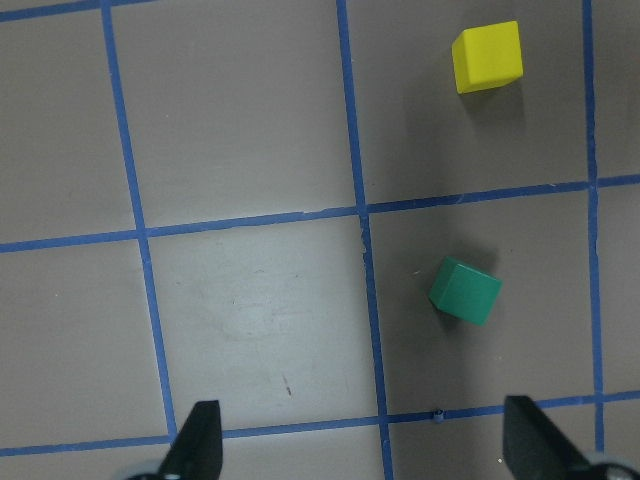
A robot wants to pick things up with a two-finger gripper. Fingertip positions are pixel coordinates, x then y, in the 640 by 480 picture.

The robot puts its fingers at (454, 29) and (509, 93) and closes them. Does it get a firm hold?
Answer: Yes

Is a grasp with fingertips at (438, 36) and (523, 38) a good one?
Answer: Yes

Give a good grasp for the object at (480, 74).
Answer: [[451, 32], [514, 89]]

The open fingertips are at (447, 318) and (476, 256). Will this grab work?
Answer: Yes

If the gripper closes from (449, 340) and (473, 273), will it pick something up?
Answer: No

